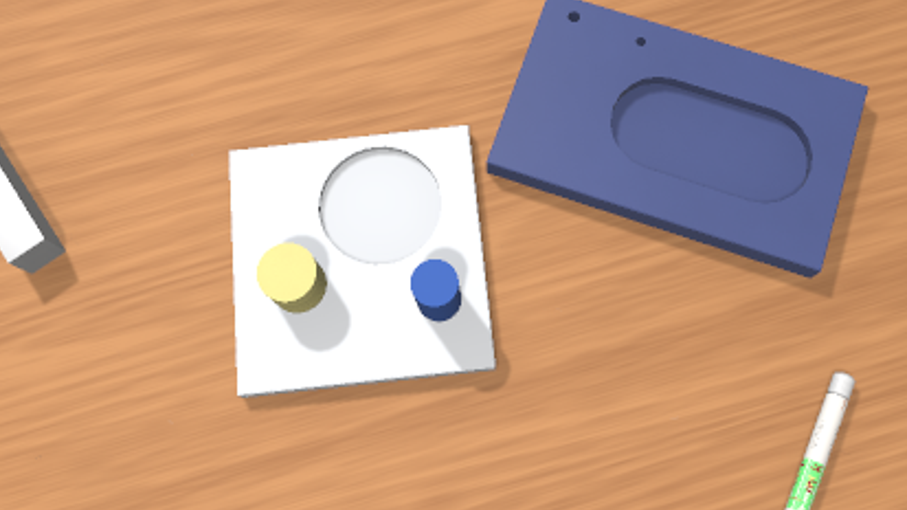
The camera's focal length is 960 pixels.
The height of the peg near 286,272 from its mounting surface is 23 mm.
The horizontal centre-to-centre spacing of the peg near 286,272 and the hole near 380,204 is 46 mm.
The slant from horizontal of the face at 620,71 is 0°.
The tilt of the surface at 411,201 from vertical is 90°.
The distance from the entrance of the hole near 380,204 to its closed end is 4 mm.
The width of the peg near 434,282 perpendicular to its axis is 18 mm.
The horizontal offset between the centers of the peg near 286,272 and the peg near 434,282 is 56 mm.
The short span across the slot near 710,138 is 41 mm.
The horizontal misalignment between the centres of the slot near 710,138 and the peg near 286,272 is 175 mm.
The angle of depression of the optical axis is 76°.
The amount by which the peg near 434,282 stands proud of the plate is 31 mm.
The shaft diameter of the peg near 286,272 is 23 mm.
